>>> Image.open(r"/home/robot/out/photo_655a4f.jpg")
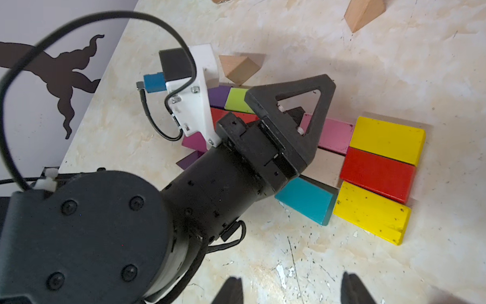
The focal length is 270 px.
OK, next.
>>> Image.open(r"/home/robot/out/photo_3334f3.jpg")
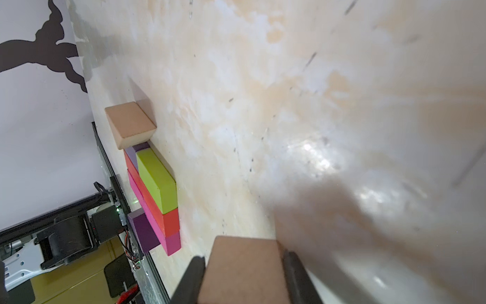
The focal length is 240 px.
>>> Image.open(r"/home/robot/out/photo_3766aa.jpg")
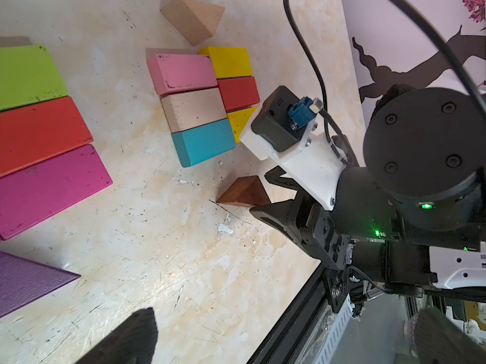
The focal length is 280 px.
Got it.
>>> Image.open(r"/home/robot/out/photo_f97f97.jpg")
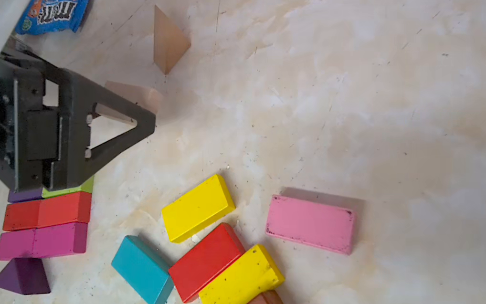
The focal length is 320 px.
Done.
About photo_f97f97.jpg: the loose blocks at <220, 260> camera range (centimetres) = 24.8
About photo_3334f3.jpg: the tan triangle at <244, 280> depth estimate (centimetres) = 8.2
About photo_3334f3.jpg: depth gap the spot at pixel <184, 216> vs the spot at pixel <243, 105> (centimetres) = 11.4
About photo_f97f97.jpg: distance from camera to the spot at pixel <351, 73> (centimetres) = 26.9
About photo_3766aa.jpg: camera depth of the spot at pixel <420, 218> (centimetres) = 14.6
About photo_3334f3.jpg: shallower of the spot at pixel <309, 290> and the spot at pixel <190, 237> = spot at pixel <309, 290>
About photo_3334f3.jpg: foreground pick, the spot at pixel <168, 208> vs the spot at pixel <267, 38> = spot at pixel <267, 38>
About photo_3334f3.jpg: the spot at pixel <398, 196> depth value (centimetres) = 6.5
